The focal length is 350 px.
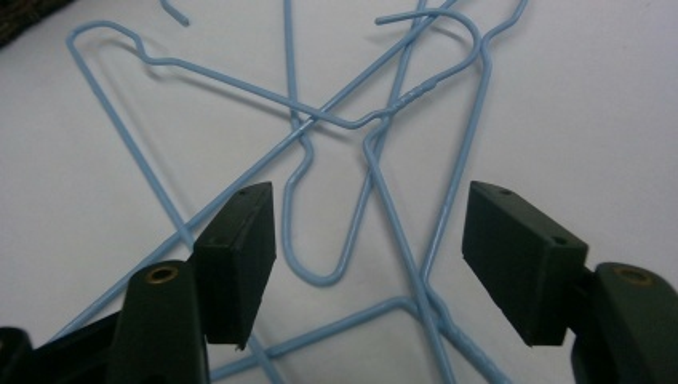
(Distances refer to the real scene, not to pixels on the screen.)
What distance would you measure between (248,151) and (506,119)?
0.470 feet

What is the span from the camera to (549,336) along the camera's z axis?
7.3cm

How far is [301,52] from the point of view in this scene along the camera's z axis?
225 millimetres

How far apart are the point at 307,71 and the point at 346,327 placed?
15.1cm

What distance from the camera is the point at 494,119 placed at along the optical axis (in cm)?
18.7

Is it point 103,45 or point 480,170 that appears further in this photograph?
point 103,45

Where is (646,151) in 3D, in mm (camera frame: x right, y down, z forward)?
(152, -20, 170)

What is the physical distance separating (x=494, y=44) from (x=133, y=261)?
0.783ft

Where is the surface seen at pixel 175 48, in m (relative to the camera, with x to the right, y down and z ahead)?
(-0.114, -0.100, 0.241)

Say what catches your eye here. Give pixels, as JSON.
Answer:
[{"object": "crossed hangers", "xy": [309, 120]}]

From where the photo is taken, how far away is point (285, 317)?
159 millimetres

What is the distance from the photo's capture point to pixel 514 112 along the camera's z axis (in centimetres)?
18.7

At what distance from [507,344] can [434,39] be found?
17.4cm

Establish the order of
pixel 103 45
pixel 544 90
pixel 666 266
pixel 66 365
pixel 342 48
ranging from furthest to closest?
pixel 103 45, pixel 342 48, pixel 544 90, pixel 666 266, pixel 66 365

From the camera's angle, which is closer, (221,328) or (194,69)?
(221,328)

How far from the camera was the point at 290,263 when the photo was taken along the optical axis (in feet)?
0.550

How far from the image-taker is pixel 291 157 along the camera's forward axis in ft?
0.635

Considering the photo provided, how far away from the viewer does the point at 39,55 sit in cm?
25.4
